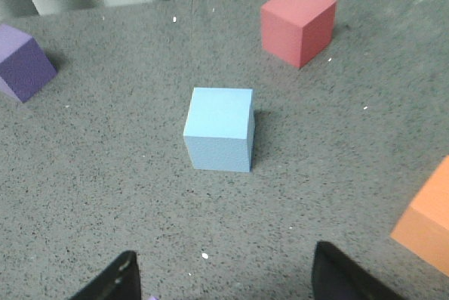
Q: In the camera's image, would moving the orange cube near (x=430, y=228) straight to the right head it toward the purple cube near (x=17, y=67)?
A: no
Q: If you set aside whichever of the orange cube near (x=430, y=228) and the purple cube near (x=17, y=67) is farther from the camera, is the orange cube near (x=430, y=228) what remains?
A: yes
Q: If the image were rotated 90 degrees counterclockwise, would the purple cube near (x=17, y=67) be below or above the orange cube near (x=430, y=228)?
A: below
